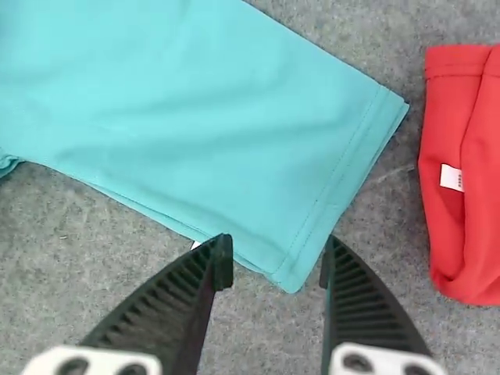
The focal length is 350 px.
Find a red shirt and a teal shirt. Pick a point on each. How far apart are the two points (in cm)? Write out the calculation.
Red shirt: at (460, 173), depth ≈ 21.5 cm
Teal shirt: at (293, 277), depth ≈ 22.9 cm
Offset across the image ≈ 12.1 cm
Depth offset = 22.9 − 21.5 = 1.4 cm
Distance = √(offset across the image² + depth offset²) = √(12.1² + 1.4²) = 12.2 cm
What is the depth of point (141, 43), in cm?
21.4
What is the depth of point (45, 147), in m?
0.203
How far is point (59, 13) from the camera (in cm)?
21.0
